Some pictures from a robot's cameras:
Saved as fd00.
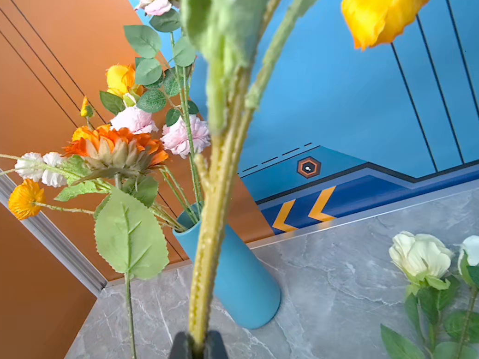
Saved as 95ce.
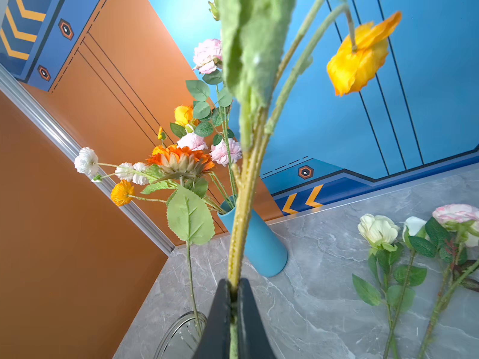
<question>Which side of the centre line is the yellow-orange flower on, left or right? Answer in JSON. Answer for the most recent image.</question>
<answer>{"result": "left"}</answer>
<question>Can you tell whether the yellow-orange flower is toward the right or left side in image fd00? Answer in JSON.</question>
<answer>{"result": "left"}</answer>
